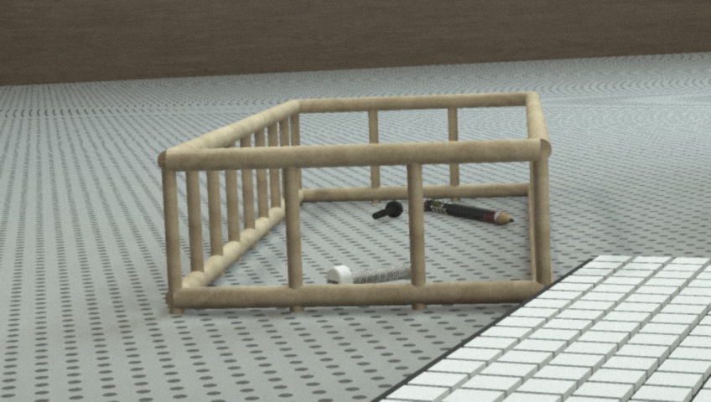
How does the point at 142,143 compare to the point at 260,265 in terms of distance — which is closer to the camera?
the point at 260,265

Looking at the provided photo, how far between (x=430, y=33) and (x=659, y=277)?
3.33 m

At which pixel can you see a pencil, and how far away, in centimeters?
(467, 212), 99.7 centimeters

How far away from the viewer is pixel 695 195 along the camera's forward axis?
1.08 metres

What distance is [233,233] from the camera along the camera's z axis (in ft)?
2.83

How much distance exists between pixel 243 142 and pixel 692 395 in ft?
1.56

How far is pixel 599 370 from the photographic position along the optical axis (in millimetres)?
503

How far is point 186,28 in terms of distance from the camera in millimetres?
3822

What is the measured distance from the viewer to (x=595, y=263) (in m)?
0.71

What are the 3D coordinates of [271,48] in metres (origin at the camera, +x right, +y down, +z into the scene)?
(-0.221, -0.402, 3.874)

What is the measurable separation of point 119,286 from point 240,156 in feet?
0.46

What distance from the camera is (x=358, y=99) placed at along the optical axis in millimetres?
1097

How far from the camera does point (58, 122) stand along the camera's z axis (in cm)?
220.7

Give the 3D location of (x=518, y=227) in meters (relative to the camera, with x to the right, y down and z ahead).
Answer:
(0.106, 0.017, 0.957)

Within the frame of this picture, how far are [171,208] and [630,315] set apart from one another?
236 mm

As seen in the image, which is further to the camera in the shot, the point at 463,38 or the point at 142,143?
the point at 463,38

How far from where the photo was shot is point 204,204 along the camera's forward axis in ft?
3.75

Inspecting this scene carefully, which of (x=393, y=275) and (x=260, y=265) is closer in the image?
(x=393, y=275)
